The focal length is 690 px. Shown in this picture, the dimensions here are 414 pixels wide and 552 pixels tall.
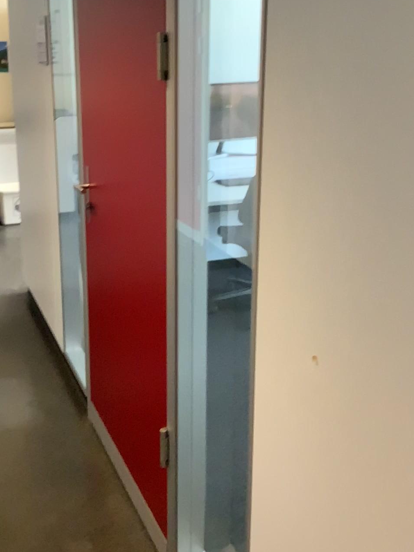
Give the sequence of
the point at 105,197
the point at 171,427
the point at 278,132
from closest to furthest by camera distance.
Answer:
the point at 278,132 < the point at 171,427 < the point at 105,197

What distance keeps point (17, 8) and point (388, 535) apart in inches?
112

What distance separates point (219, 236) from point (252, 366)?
0.58 m

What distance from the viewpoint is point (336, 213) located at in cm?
114

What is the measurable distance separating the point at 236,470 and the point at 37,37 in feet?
6.84

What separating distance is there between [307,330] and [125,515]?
4.76 ft

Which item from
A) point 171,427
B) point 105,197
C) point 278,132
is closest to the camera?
point 278,132

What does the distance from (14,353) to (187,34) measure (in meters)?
2.37

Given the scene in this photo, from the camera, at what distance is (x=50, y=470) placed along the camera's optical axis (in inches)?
105

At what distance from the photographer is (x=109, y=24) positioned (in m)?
2.21

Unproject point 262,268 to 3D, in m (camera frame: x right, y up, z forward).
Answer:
(0.11, 0.02, 1.41)

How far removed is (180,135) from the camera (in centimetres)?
179

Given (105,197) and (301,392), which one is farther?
(105,197)

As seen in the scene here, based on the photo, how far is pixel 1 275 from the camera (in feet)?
15.4

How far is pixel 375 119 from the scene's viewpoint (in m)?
1.01

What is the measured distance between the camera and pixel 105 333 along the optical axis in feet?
8.93

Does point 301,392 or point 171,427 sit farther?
point 171,427

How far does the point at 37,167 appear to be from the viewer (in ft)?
11.3

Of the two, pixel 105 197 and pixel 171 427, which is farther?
pixel 105 197

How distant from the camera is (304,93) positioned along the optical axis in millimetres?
1181

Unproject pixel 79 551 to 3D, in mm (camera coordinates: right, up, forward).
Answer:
(-409, -878, 2296)

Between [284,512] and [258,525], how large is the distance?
10 cm

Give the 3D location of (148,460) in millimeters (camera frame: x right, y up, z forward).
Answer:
(-198, -614, 2380)
